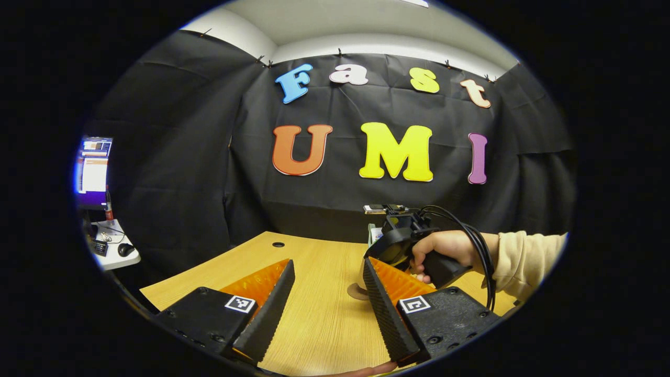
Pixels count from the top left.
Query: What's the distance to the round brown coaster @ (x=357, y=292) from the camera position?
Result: In this image, the depth of the round brown coaster @ (x=357, y=292) is roughly 35 centimetres.
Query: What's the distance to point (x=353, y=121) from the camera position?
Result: In this image, the depth of point (x=353, y=121) is roughly 73 centimetres.
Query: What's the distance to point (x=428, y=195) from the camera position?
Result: In this image, the depth of point (x=428, y=195) is roughly 69 centimetres.
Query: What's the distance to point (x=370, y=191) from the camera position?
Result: In this image, the depth of point (x=370, y=191) is roughly 72 centimetres.
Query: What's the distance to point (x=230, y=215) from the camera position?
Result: In this image, the depth of point (x=230, y=215) is roughly 71 centimetres.
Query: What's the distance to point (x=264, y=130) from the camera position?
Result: In this image, the depth of point (x=264, y=130) is roughly 74 centimetres.
